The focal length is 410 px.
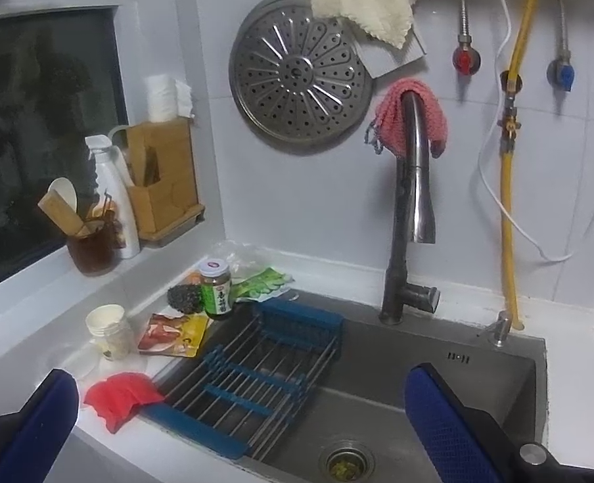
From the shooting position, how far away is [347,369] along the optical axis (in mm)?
831

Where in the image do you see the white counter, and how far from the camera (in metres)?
[110,442], 0.507 metres

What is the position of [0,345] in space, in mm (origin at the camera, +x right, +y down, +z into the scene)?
(-484, 171, 520)

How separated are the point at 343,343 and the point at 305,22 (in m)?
0.638

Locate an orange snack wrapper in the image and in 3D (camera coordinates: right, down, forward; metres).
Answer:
(175, 335), at (-0.232, 0.181, 0.738)

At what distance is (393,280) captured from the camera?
72.9cm

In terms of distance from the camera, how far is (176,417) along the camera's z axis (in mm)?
562

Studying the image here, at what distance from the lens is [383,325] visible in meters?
0.760

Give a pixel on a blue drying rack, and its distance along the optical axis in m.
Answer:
(253, 380), 0.742 m

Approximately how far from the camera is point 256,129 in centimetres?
85.8

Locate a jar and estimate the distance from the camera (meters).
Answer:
(217, 289), 0.755 meters

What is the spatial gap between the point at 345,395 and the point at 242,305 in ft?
1.010

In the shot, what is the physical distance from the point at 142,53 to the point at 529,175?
33.35 inches

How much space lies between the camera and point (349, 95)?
726 mm

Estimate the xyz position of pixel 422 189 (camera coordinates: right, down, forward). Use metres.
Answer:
(0.145, -0.060, 0.450)

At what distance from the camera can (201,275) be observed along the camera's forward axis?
746 millimetres

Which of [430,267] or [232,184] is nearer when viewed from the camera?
[430,267]

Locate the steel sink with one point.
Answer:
[408, 436]

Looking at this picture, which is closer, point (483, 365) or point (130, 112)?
point (483, 365)

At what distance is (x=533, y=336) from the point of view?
0.689m

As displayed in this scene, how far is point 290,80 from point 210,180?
0.317 meters

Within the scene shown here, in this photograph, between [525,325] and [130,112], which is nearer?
[525,325]
